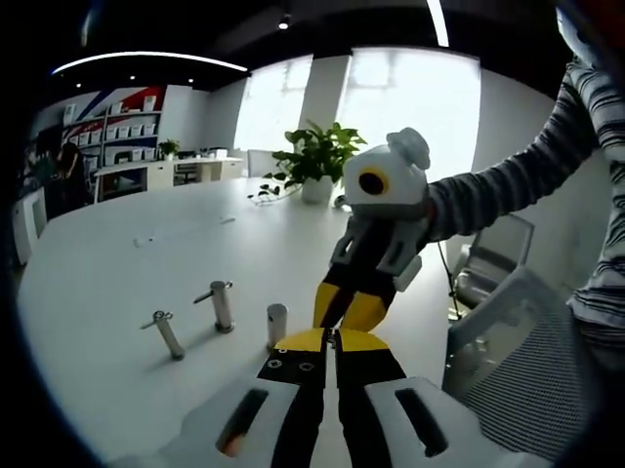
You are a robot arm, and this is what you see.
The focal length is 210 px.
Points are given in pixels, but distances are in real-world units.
line length the point at (410, 149) to the point at (444, 171)	2.40 m
camera range to the point at (193, 191)	0.78 m
the point at (250, 227) distance from the point at (222, 126)	4.86 m
sensor-to-point at (382, 162) distance	0.16 m
the point at (222, 126) z distance from camera	3.92 m
the point at (410, 149) distance from lens	0.16 m
shallower of the point at (195, 138) and the point at (250, 227)	the point at (250, 227)
